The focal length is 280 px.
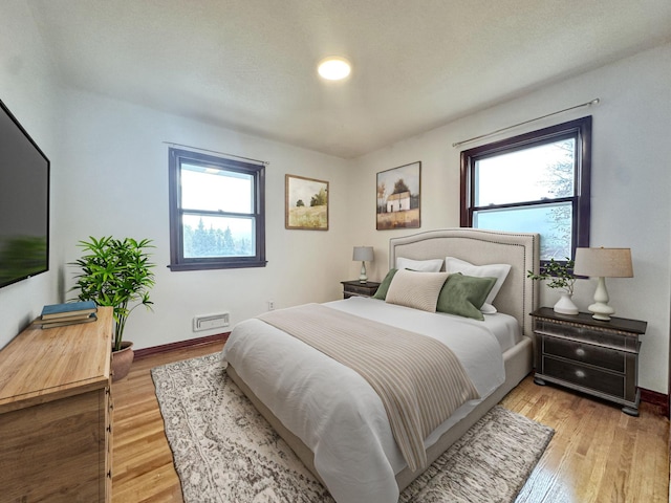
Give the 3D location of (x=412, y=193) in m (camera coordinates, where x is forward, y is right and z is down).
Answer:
(3.72, 1.04, -0.79)

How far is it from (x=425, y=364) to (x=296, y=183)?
3.19 meters

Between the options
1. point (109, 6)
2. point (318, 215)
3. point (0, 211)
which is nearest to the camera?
point (0, 211)

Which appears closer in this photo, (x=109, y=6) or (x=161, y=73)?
(x=109, y=6)

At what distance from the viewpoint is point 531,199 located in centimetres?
274

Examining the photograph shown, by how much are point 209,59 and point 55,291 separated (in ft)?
7.48

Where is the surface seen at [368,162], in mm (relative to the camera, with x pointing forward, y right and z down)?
(4367, 523, -1402)

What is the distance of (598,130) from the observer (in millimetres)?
2289

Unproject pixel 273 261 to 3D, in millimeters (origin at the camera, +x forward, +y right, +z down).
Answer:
(3859, -873, 139)

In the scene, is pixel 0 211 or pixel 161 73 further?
pixel 161 73

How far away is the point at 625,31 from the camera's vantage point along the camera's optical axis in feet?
6.15

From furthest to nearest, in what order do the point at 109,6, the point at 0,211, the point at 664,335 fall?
the point at 664,335
the point at 109,6
the point at 0,211

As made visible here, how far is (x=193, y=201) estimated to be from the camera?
10.7 feet

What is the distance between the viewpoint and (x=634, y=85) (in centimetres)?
212

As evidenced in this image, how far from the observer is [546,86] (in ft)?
8.29

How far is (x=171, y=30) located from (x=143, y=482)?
268 cm

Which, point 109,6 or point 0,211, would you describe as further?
point 109,6

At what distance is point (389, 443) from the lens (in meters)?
1.20

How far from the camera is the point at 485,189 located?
10.2ft

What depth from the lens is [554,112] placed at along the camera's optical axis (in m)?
2.49

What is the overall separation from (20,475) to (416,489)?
151 cm

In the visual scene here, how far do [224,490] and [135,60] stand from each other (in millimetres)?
2943

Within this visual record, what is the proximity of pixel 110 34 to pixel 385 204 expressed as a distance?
3.26 metres
